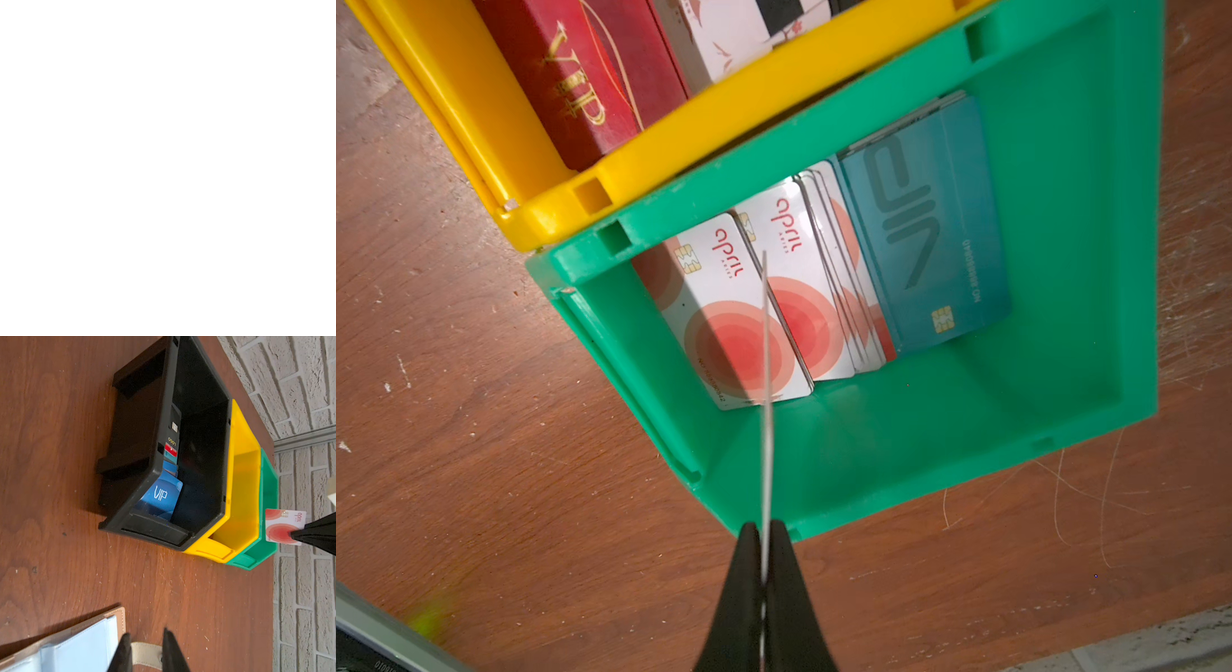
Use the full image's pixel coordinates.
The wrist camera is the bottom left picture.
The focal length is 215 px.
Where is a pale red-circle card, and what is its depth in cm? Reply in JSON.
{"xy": [282, 523], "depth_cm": 38.7}
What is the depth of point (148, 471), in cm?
15.2
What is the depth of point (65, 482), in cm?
18.7
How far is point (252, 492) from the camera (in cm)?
33.7
